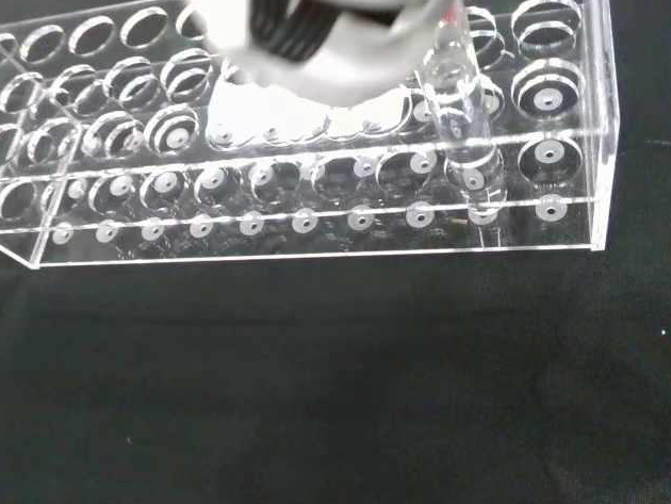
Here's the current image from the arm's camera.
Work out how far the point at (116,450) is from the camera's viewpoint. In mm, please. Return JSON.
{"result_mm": 244}

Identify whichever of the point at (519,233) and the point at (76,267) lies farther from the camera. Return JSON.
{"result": "point at (76,267)"}

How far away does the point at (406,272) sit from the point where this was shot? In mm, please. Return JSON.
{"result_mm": 243}

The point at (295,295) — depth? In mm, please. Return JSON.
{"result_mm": 253}

